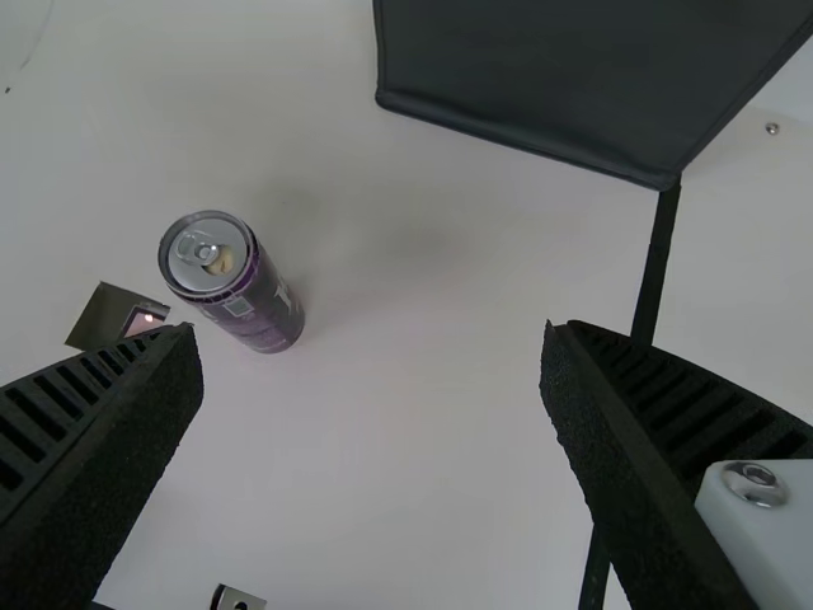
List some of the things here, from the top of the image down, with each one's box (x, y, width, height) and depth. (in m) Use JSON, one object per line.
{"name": "black fabric sheet", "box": [373, 0, 440, 191], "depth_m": 0.387}
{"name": "black strap", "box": [578, 179, 103, 431], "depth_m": 0.375}
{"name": "purple soda can", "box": [159, 211, 146, 142], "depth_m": 0.282}

